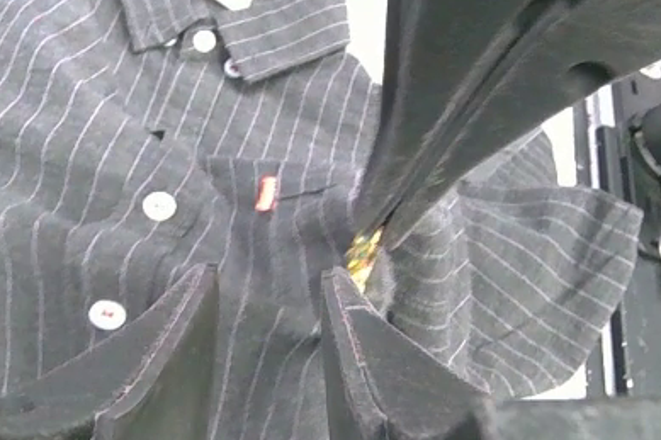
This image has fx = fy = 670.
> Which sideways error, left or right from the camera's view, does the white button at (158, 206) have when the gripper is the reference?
Left
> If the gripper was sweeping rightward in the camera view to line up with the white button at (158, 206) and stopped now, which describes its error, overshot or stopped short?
Overshot
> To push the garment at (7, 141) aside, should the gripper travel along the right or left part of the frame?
Left
